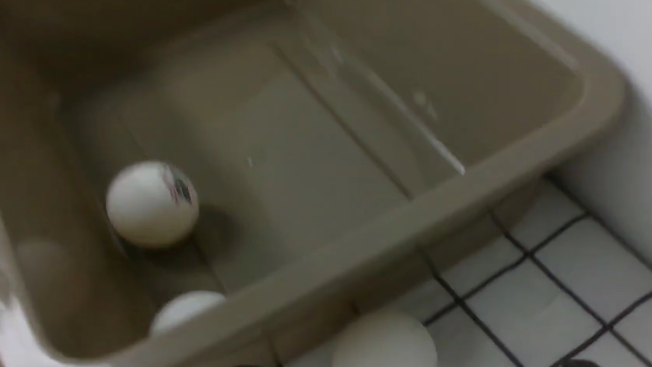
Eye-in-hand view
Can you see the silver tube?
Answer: no
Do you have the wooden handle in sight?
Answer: no
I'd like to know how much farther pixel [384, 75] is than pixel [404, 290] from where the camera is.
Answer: Close to 9.8cm.
